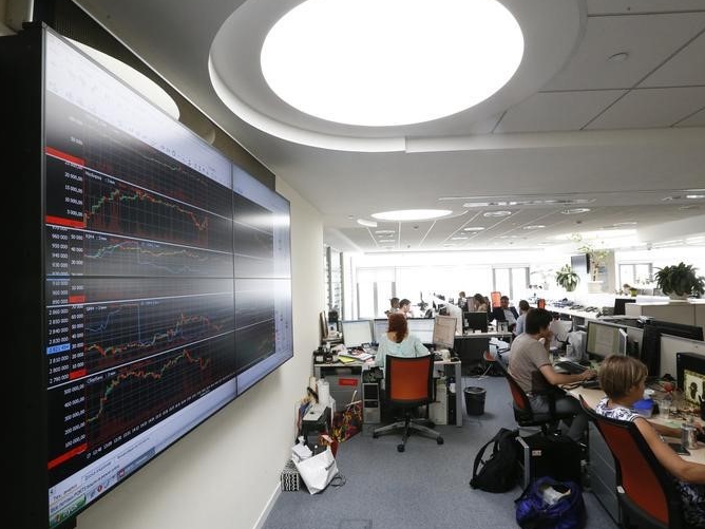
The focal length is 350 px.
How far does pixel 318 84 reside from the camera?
7.41ft

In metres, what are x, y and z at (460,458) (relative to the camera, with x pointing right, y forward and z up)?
(1.04, 3.32, -1.85)

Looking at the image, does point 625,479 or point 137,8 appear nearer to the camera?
point 137,8

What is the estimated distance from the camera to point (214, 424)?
1.94m

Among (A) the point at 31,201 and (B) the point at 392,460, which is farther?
(B) the point at 392,460

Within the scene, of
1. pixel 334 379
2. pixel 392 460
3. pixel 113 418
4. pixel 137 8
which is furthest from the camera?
pixel 334 379

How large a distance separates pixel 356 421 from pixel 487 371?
124 inches

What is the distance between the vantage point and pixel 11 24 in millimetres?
976

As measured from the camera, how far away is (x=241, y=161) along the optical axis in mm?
2349

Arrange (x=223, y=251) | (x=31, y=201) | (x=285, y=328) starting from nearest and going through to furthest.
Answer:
(x=31, y=201)
(x=223, y=251)
(x=285, y=328)

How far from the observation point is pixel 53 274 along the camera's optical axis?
851 mm

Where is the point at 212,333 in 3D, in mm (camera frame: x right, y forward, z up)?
(-640, 1654, -316)

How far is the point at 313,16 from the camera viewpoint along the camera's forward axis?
1.92 meters

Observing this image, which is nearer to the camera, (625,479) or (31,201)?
(31,201)

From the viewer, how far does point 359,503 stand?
2706 millimetres

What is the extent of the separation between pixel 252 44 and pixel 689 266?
5.21 meters

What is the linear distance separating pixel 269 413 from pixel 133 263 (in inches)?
75.6

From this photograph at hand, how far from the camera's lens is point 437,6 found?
177 cm

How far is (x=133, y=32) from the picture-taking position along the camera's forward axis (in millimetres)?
1378

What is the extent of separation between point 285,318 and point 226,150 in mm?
1260

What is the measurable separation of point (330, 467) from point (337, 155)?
257 centimetres

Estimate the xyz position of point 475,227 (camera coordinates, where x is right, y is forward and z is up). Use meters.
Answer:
(2.52, 7.12, 0.75)

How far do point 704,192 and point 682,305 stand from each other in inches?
60.6
